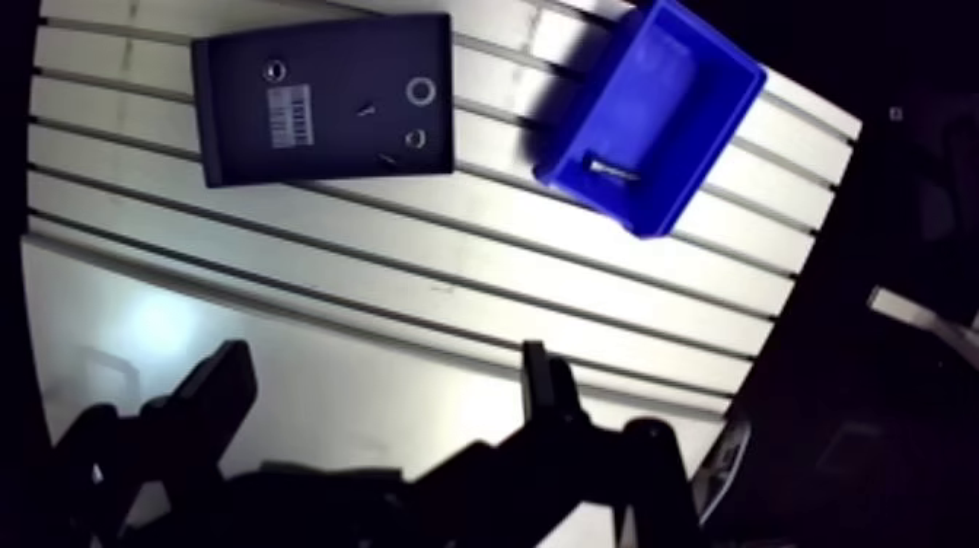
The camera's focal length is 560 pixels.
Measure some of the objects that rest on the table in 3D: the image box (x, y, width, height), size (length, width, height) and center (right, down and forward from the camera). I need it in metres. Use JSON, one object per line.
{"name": "black tray", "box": [192, 13, 263, 174], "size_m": [0.205, 0.128, 0.030], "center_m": [-0.133, -0.137, 0.413]}

